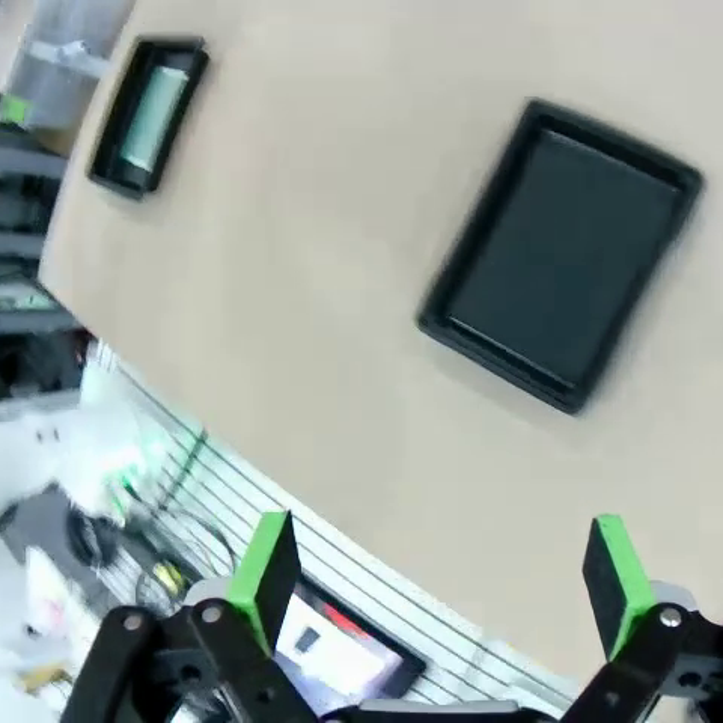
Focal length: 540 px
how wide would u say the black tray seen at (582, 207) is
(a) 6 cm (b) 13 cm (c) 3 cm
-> (b) 13 cm
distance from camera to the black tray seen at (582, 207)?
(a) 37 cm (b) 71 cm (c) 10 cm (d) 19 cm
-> (a) 37 cm
